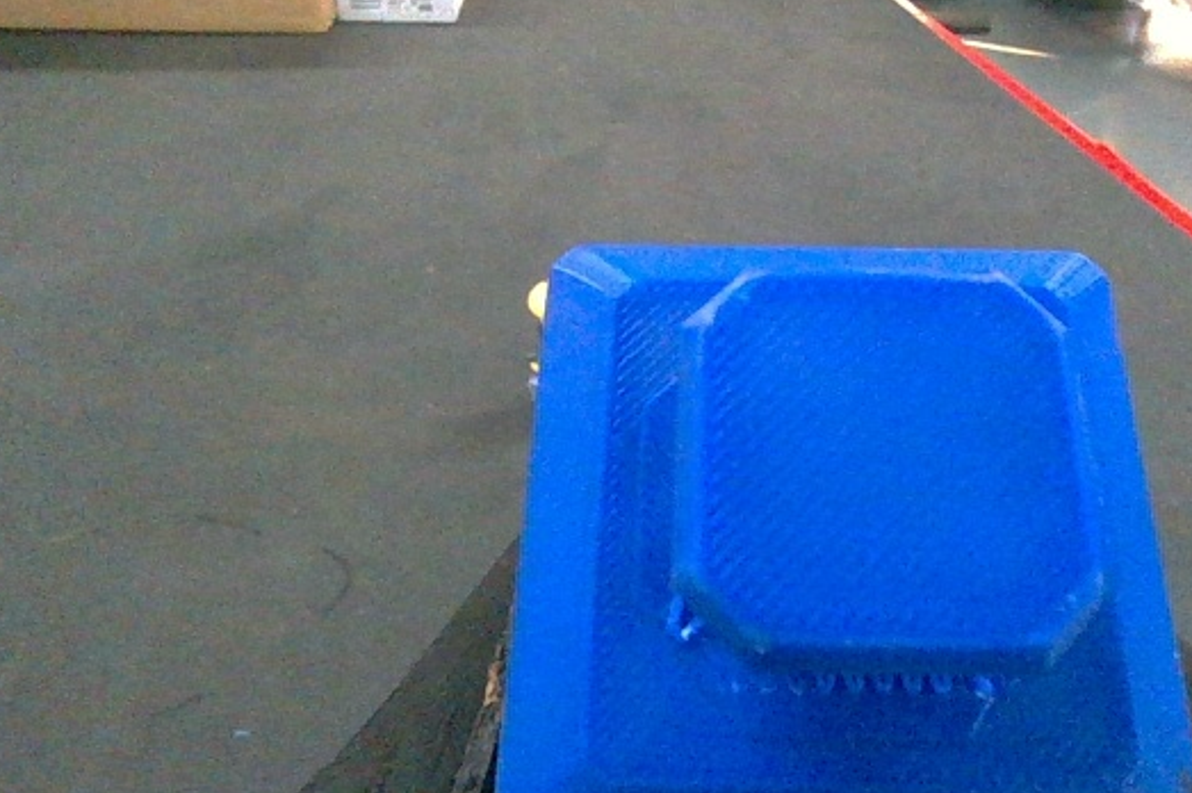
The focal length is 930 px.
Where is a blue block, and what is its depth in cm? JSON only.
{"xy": [883, 605], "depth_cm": 6.0}
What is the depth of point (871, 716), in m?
0.062
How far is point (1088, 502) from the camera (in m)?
0.063
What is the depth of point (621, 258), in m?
0.075
